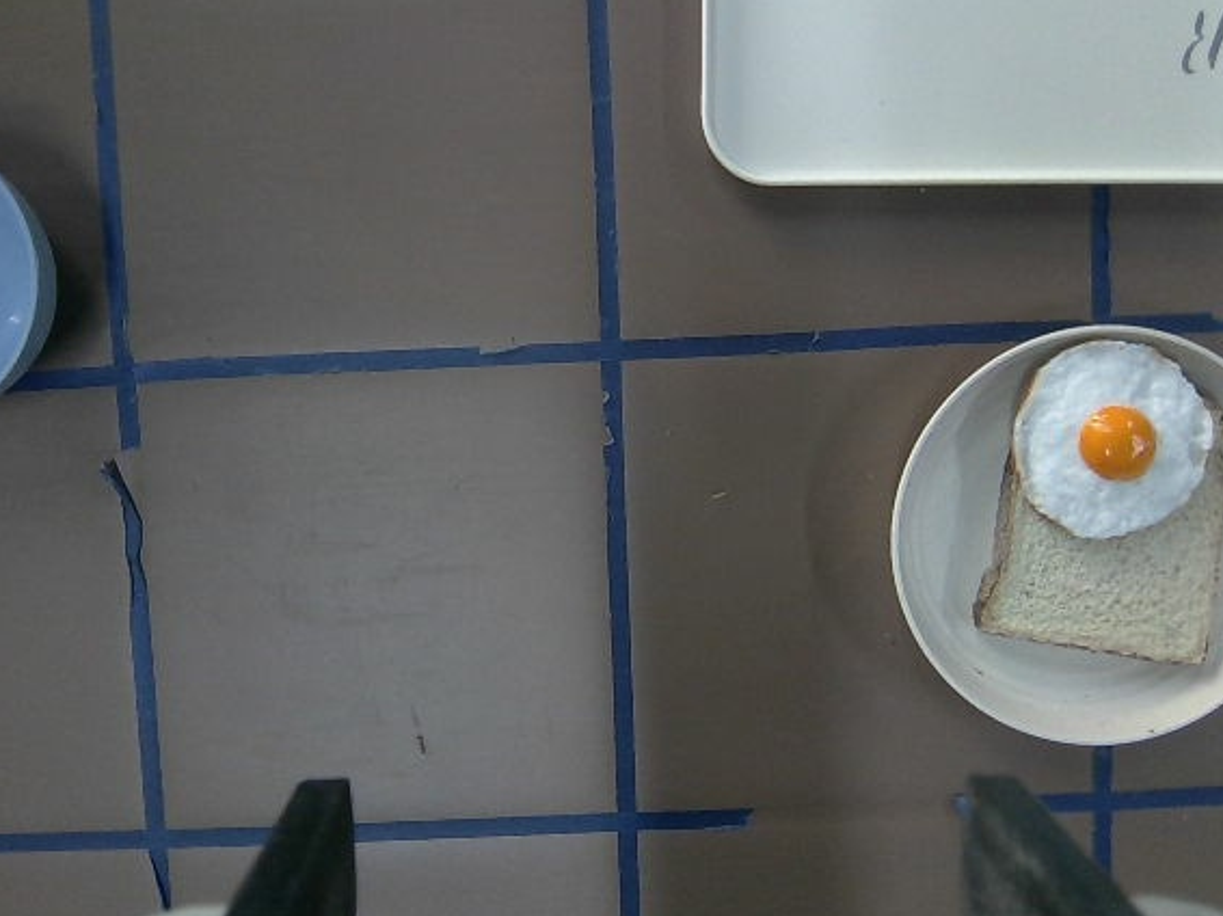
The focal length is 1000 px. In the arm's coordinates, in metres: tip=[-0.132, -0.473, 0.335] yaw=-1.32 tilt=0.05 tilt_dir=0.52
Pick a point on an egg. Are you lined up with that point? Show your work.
Egg: pixel (1111, 428)
Spot straight below the gripper: (606, 519)
Gap right in the image ~ 0.231 m
Gap up in the image ~ 0.045 m
Image right, in the arm's axes = (cos(yaw), sin(yaw)) = (cos(-1.32), sin(-1.32)) = (0.248, -0.969)
Image up, in the arm's axes = (-sin(yaw), cos(yaw)) = (0.969, 0.248)
Move = gap right * image right + gap up * image up = 0.231 * (0.248, -0.969) + 0.045 * (0.969, 0.248) = (0.101, -0.213) m
Goal = tip + move = (-0.132, -0.473) + (0.101, -0.213) = (-0.031, -0.686) m
Length of the move = sqrt(0.101**2 + (-0.213)**2) = 0.236 m
Lined up (within 0.02 m)? 0.236 >= 0.02, so no
